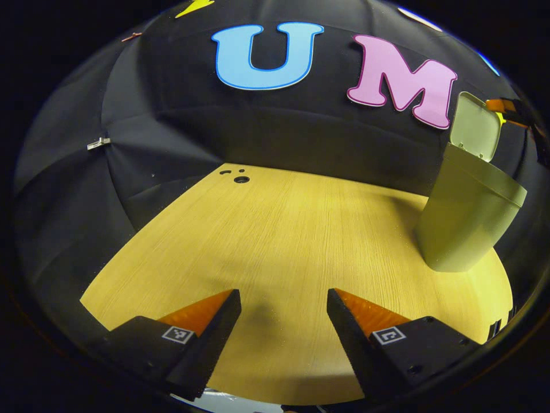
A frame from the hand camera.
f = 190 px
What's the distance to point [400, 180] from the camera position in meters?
Close to 0.558 m.
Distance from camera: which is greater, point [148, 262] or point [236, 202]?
Point [236, 202] is farther.
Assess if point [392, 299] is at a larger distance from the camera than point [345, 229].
no
